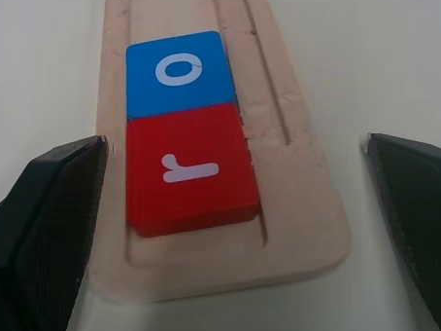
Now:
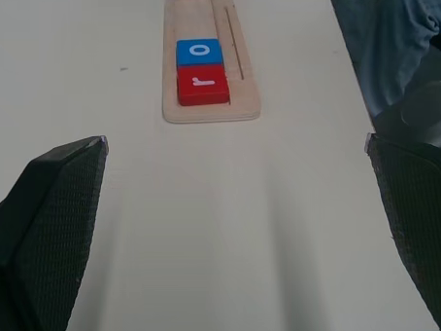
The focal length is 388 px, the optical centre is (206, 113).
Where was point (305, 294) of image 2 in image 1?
out of view
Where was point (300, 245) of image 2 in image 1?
out of view
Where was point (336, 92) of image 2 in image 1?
out of view
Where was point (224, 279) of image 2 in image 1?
out of view
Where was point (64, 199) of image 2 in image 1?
on the gripper
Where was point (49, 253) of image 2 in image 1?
on the gripper
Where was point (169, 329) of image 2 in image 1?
out of view
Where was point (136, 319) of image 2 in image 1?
out of view
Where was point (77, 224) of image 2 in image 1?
on the gripper
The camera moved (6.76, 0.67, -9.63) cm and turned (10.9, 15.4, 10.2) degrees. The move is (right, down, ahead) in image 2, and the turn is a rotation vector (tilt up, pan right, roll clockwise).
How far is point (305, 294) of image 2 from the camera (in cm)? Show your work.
Same point in image 1: out of view, so can't triangulate
Depth ≈ 15.8 cm
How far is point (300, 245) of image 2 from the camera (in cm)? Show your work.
Same point in image 1: out of view, so can't triangulate
Depth ≈ 17.4 cm
